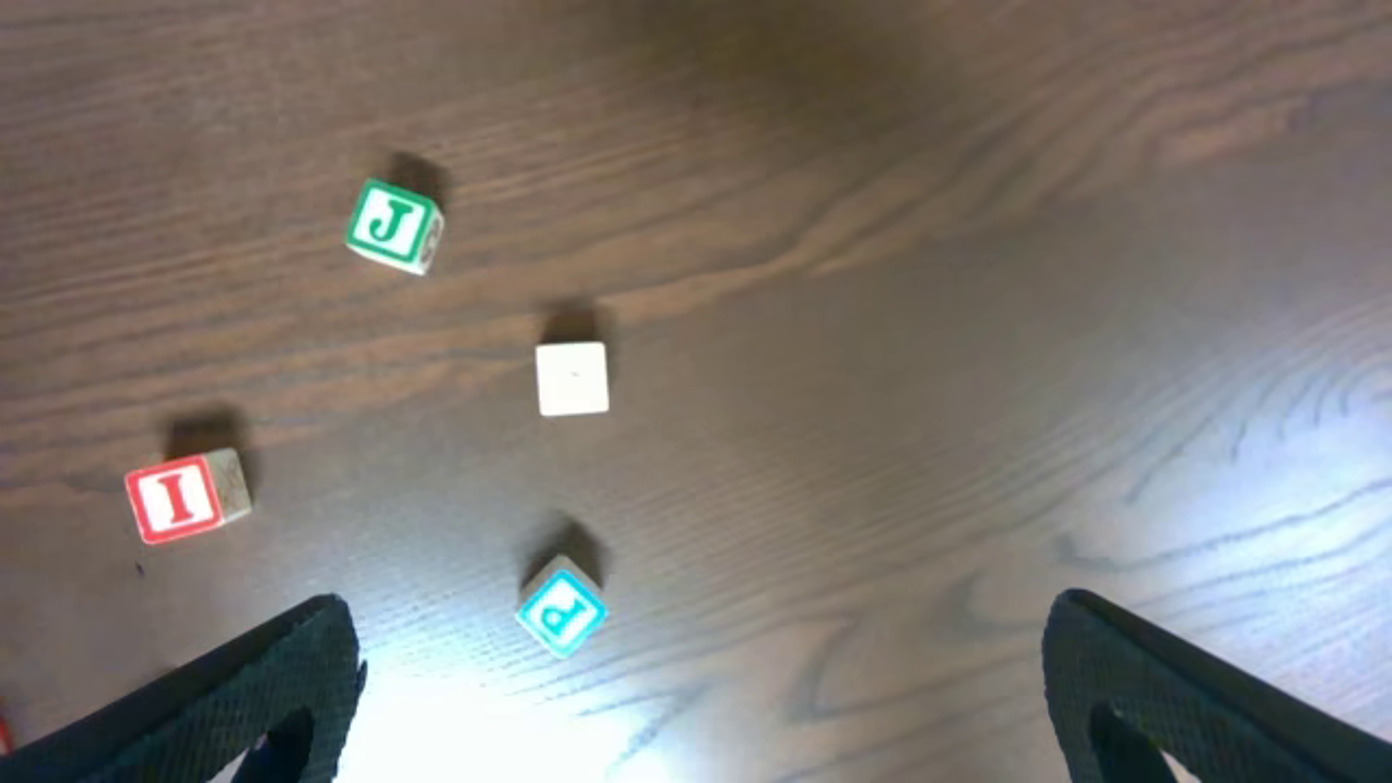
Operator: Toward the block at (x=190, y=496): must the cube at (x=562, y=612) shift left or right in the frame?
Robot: left
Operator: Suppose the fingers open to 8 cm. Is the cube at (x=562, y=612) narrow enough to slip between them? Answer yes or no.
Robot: Yes
